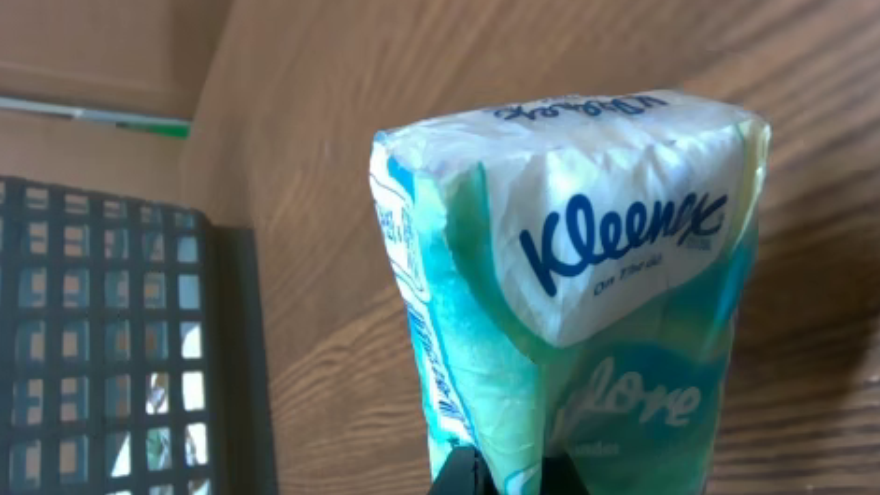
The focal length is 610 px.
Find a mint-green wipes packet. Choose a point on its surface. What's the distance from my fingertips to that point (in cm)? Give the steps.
Where the fingertips would meet: at (500, 483), depth ≈ 9.5 cm
Mint-green wipes packet: at (565, 202), depth ≈ 7.4 cm
Ahead = object depth - fingertip depth = 7.4 - 9.5 = -2.1 cm
Right of the fingertips ≈ 0.8 cm
Down from the fingertips ≈ -4.2 cm
Straight-line distance = sqrt(ahead^2 + right^2 + down^2) = sqrt((-2.1)^2 + 0.8^2 + (-4.2)^2) = 4.8 cm
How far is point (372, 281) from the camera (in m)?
0.310
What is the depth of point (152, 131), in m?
0.852
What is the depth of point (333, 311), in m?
0.351
